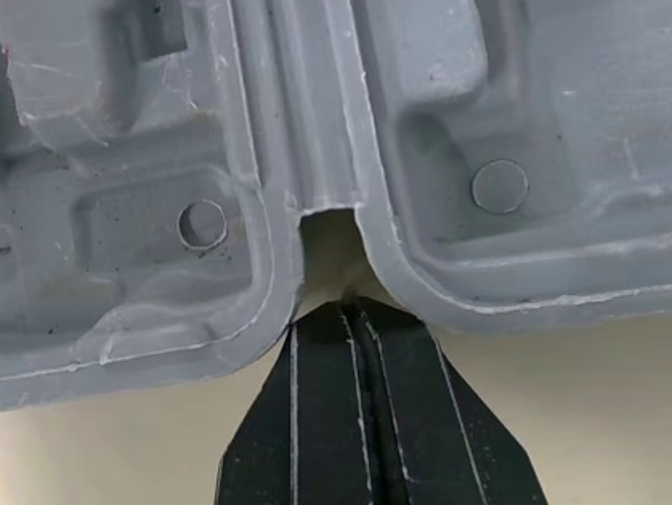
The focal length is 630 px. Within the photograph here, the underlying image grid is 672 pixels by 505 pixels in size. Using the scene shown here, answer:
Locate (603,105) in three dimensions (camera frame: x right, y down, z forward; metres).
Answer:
(0.041, -0.022, 0.100)

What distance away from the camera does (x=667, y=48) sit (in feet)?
0.324

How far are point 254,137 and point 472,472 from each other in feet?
0.159

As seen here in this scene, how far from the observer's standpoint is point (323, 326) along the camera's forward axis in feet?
0.270

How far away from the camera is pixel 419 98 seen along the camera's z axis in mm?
83

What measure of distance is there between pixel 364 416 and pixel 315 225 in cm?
3.6

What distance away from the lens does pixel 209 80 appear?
0.297ft

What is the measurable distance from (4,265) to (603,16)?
10.5 centimetres

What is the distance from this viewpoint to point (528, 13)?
0.322ft

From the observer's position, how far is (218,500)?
2.30 inches

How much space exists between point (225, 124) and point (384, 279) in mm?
29

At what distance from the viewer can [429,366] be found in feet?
0.237

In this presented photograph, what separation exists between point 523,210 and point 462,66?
0.026 meters

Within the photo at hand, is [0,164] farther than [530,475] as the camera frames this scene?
Yes

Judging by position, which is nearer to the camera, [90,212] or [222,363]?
[222,363]

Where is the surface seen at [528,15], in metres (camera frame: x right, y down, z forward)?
(0.029, -0.036, 0.098)

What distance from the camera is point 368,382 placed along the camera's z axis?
0.073 metres

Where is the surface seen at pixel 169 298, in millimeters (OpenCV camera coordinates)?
(-25, 7, 94)

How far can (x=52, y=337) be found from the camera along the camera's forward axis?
9.8cm

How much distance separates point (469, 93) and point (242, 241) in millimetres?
39

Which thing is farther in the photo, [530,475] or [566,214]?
[566,214]
